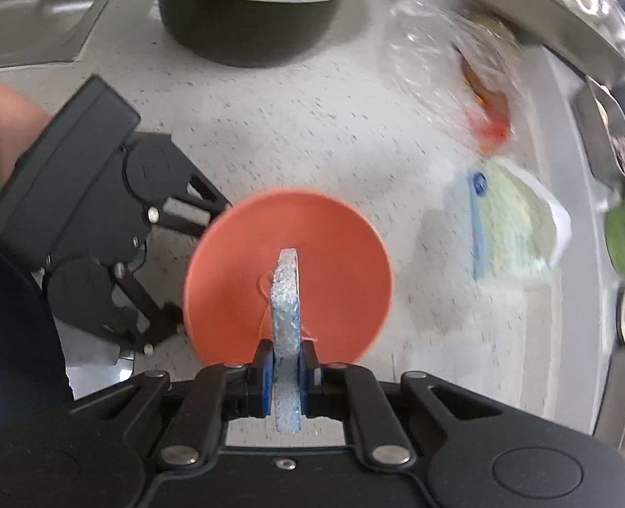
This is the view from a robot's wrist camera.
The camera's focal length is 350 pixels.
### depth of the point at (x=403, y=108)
From where the picture was taken, the point at (x=403, y=108) is about 0.376 m away.

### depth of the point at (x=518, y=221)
From where the picture was taken, the point at (x=518, y=221) is about 0.317 m away.

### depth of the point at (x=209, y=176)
From where the picture was taken, the point at (x=209, y=176) is about 0.297 m away.

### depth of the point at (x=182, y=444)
From where the picture was taken, the point at (x=182, y=444) is about 0.055 m away.

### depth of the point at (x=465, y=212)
From where the picture was taken, the point at (x=465, y=212) is about 0.371 m away.

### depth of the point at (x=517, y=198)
From where the picture was taken, the point at (x=517, y=198) is about 0.320 m away.

